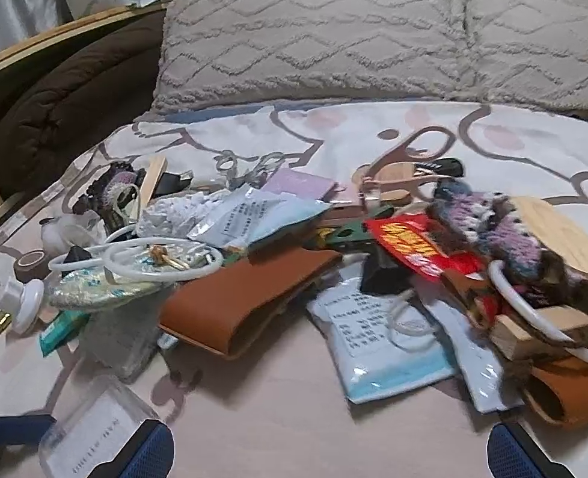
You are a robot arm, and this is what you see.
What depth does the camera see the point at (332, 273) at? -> Maybe 9.0 inches.
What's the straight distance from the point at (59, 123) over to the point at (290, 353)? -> The distance is about 25.8 inches.
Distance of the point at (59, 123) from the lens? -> 22.6 inches from the camera.
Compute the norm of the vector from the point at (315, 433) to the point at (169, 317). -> I'd say 3.6 inches.
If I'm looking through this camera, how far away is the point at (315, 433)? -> It's 5.7 inches away.
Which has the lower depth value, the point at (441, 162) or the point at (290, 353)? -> The point at (290, 353) is nearer.
